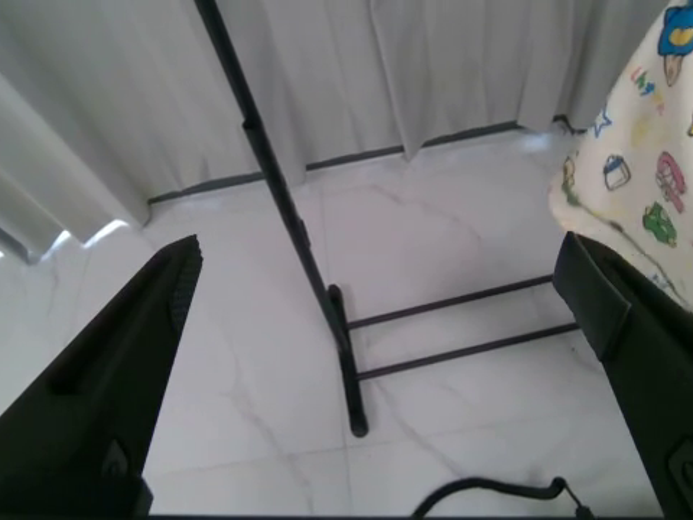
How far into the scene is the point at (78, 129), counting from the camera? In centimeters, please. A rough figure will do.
127 cm
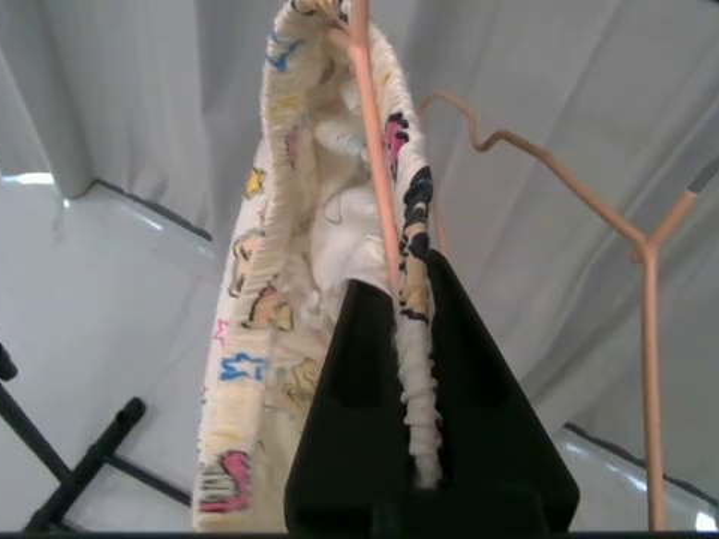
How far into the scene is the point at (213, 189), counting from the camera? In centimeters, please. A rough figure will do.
120 cm
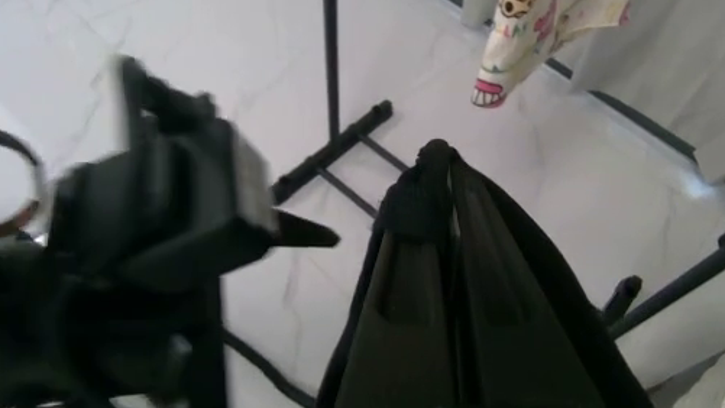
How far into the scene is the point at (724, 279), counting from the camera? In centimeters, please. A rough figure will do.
98 cm
